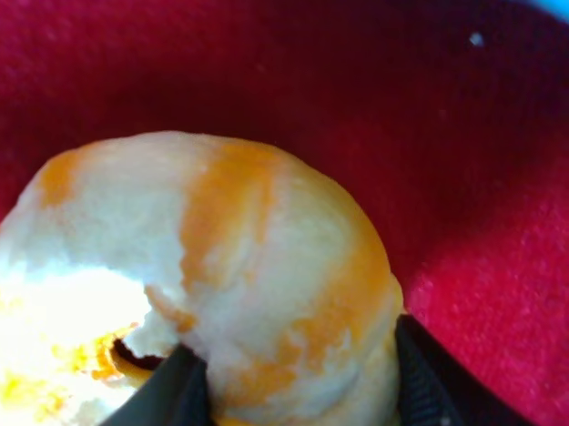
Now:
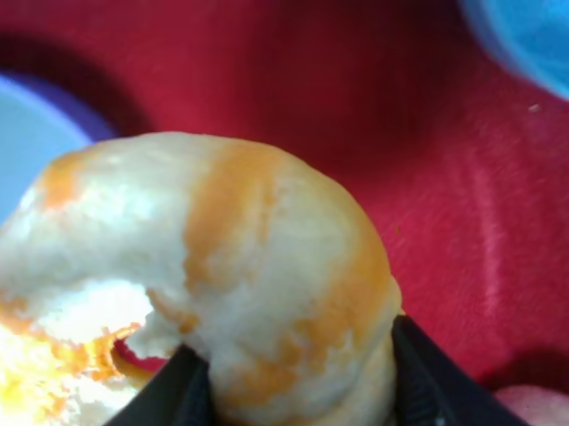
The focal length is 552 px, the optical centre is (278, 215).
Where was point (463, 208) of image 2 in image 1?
hidden
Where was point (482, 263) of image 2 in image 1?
hidden
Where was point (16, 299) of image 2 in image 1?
moved
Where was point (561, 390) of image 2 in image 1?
out of view
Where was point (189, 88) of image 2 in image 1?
out of view
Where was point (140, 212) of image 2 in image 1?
moved
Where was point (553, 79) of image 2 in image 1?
out of view
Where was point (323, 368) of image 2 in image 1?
moved
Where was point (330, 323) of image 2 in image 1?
moved
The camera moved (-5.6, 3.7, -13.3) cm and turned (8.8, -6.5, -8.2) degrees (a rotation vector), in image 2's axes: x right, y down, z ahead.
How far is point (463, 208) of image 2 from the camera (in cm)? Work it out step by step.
Same point in image 1: hidden, so can't triangulate
Depth ≈ 26.8 cm
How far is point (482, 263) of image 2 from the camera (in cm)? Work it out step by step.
Same point in image 1: hidden, so can't triangulate
Depth ≈ 27.6 cm
